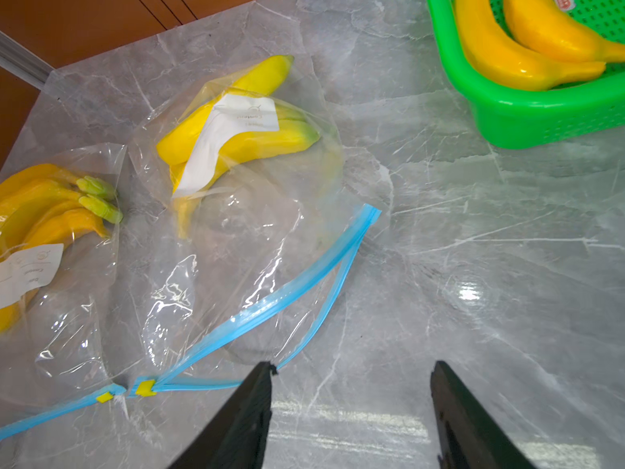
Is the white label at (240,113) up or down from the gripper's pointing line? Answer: Up
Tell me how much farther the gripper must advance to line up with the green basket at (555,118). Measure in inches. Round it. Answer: 4 inches
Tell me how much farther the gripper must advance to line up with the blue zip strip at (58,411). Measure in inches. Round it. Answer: 4 inches
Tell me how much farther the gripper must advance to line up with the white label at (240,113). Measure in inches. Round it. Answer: 7 inches
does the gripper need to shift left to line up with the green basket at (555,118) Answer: No
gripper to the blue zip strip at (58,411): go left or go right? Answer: Left
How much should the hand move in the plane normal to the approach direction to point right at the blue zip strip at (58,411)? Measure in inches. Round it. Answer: Left by 13 inches and down by 8 inches
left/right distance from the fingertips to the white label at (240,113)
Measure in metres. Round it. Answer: Left by 0.10 metres
